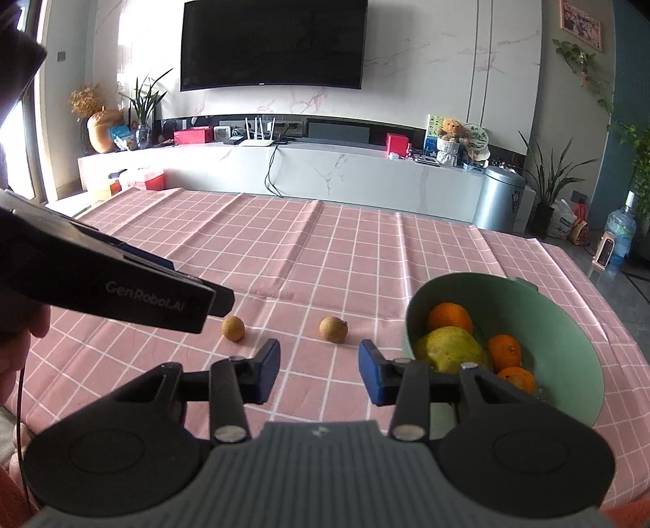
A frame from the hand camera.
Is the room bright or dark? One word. Bright
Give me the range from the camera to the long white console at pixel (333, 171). 1.67 meters
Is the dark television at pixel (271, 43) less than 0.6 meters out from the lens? no
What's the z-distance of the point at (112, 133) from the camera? 1.68 meters
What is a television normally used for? It is used for watching shows, films and other video.
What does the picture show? A gripper's jaws reach over a pink checked cloth with two small round brown items and a green bowl of fruit, in a living room with a wall-mounted television.
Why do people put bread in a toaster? They do it to make the bread warm, brown and crisp.
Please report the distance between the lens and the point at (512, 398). 0.07 meters
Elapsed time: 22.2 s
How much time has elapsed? 22.2 seconds have elapsed.
